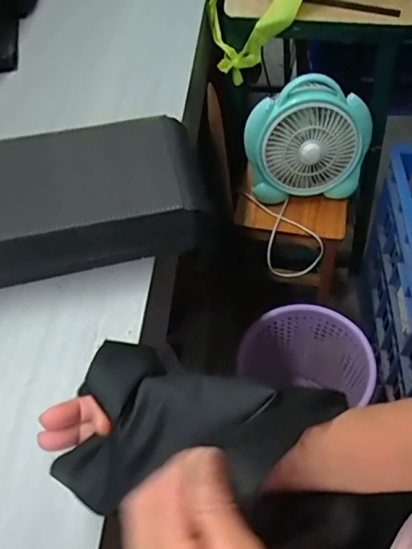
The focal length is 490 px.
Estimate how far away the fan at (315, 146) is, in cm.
95.1
